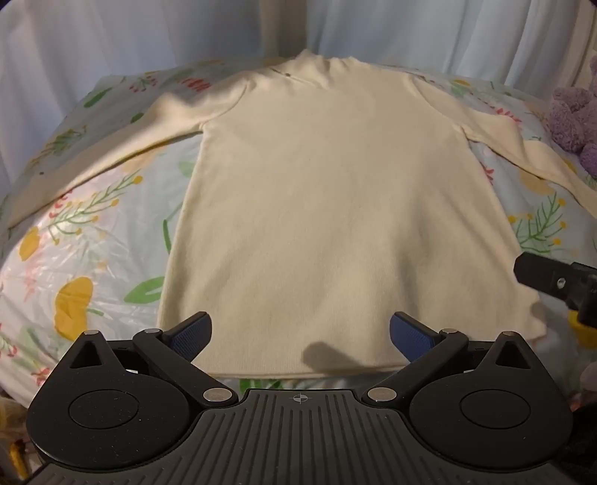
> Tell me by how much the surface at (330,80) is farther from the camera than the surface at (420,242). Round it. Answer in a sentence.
Taking the surface at (420,242) as the reference, the surface at (330,80) is farther away by 17 cm.
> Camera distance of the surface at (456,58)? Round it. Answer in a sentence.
Seen from the camera, the surface at (456,58) lies at a depth of 49 cm.
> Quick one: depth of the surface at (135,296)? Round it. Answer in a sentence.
From the lens, the surface at (135,296) is about 23 cm away.
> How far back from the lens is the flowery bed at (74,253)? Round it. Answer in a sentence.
The camera depth at the flowery bed at (74,253) is 26 cm.
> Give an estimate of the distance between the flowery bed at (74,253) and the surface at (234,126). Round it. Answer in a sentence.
The flowery bed at (74,253) and the surface at (234,126) are 28 cm apart.
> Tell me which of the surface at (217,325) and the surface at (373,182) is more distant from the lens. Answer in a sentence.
Between the surface at (217,325) and the surface at (373,182), the more distant from the lens is the surface at (373,182).
